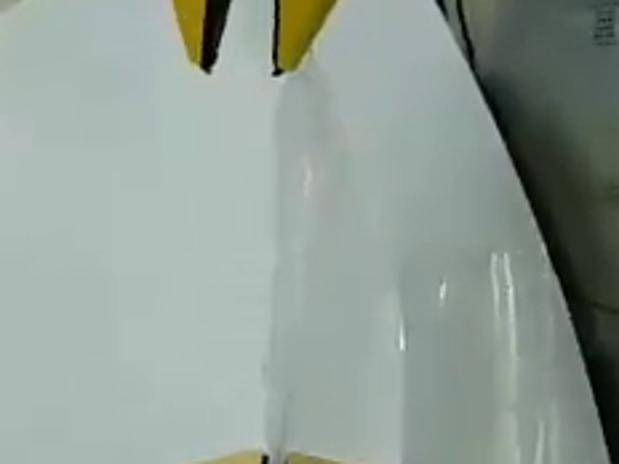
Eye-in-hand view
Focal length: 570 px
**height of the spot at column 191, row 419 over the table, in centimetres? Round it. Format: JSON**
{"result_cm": 0}

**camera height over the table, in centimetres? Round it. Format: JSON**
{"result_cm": 29}

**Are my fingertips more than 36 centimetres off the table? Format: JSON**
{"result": false}

